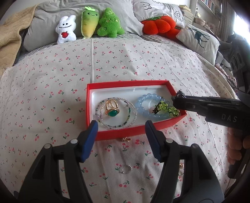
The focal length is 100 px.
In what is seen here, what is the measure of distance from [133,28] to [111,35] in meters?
0.237

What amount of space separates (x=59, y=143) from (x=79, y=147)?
0.113 meters

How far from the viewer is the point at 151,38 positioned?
0.581 meters

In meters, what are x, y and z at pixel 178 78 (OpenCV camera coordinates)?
(0.211, -0.074, 0.306)

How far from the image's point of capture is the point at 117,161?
0.139 metres

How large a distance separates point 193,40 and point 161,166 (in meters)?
0.844

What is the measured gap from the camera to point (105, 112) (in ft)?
0.518

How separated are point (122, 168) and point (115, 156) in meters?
0.026

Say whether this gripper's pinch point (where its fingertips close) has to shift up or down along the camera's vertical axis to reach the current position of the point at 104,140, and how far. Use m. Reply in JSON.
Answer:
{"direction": "down", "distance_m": 0.042}

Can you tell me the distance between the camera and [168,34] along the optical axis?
0.602 m

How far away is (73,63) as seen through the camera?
0.275 meters

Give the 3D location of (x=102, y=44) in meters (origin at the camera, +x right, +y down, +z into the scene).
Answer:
(-0.072, -0.207, 0.326)

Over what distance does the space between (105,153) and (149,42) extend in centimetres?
49.2

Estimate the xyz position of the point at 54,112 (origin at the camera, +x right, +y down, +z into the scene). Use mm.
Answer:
(-149, 31, 177)

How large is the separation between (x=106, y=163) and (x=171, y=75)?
0.336m

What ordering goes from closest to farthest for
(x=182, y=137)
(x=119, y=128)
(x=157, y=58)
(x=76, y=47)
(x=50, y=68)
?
(x=119, y=128)
(x=182, y=137)
(x=50, y=68)
(x=76, y=47)
(x=157, y=58)

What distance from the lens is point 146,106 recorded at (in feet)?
0.574

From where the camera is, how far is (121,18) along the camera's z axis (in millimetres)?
465

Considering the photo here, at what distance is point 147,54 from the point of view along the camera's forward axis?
1.129ft

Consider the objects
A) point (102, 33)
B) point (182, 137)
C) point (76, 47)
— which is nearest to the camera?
point (182, 137)

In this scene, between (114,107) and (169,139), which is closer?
(169,139)

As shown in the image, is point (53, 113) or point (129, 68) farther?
point (129, 68)

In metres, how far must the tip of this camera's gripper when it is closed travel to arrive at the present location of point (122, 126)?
0.020

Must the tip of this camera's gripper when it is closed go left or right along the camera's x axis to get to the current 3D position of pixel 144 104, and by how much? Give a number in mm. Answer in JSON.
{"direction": "right", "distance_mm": 44}

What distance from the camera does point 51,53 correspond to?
27.1 centimetres

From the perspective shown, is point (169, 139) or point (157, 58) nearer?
point (169, 139)

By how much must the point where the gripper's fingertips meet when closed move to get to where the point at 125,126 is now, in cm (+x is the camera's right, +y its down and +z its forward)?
(0.7, 1.0, 1.8)
